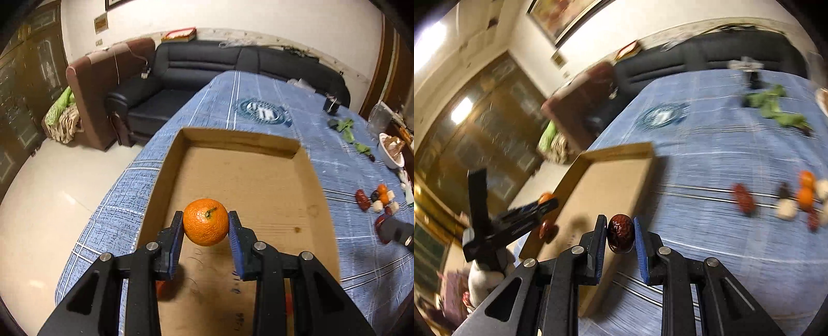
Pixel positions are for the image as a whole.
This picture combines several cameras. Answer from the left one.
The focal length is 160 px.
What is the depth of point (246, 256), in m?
0.072
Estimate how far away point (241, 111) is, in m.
0.352
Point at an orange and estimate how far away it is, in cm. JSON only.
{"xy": [206, 221], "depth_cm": 10.1}
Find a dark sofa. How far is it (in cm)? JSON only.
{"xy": [196, 75], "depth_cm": 115.0}
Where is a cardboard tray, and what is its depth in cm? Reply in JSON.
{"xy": [259, 186], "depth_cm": 21.5}
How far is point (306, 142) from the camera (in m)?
0.291
